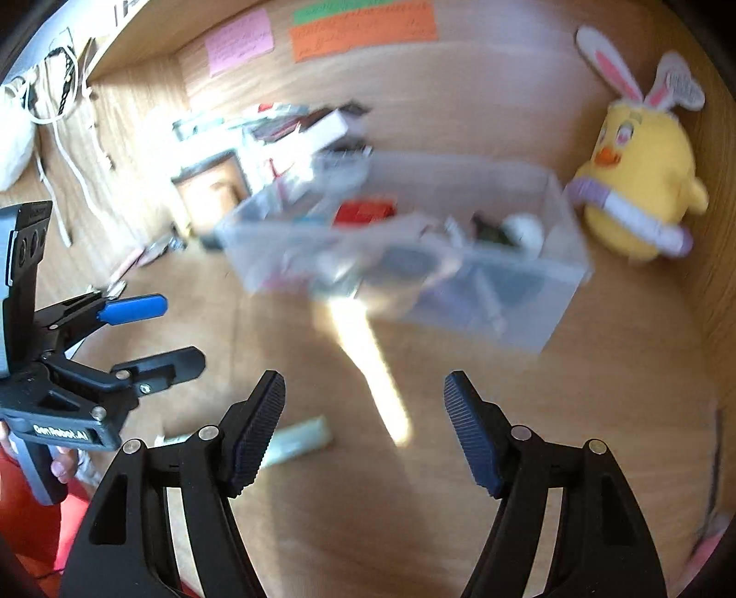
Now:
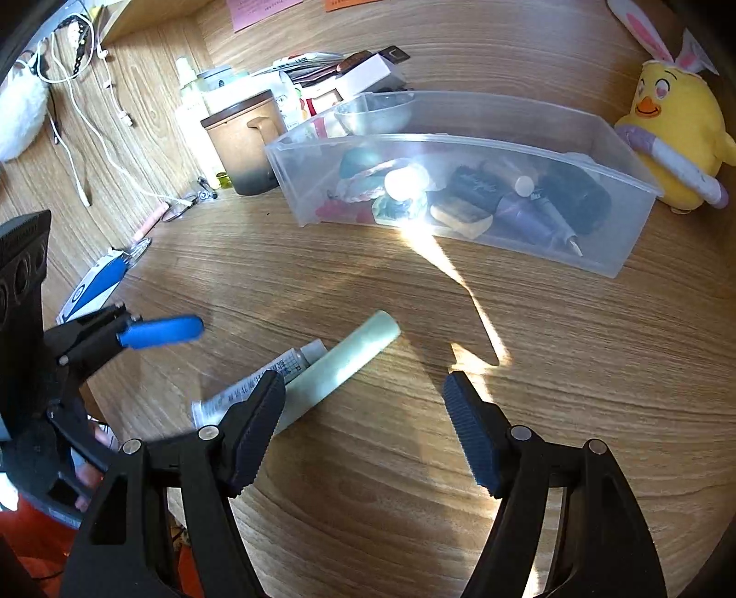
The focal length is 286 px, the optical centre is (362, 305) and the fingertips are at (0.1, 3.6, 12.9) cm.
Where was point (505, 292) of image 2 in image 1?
[421, 371]
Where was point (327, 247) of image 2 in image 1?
[271, 316]
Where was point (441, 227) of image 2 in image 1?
[370, 305]
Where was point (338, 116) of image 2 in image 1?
[296, 176]
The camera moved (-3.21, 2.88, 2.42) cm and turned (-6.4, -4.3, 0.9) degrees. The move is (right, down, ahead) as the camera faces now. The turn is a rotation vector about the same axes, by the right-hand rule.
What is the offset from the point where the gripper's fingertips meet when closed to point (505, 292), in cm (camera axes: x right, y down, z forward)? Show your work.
In image 1: (421, 371)
Lens distortion: too large to triangulate
Estimated depth ≈ 14.9 cm
Right of the camera ≈ 8.2 cm
Down from the camera ≈ -0.8 cm
Offset = (right, down, depth) - fingertips = (8.2, -0.8, 14.9) - (0.1, 3.6, 12.9) = (8.1, -4.4, 2.0) cm
Between the fingers? no
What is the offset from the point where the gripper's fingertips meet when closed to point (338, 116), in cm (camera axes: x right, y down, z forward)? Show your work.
In image 1: (296, 176)
Lens distortion: too large to triangulate
Estimated depth ≈ 23.0 cm
Right of the camera ≈ -2.3 cm
Down from the camera ≈ -18.2 cm
Offset = (right, down, depth) - fingertips = (-2.3, -18.2, 23.0) - (0.1, 3.6, 12.9) = (-2.4, -21.8, 10.1) cm
Between the fingers? no
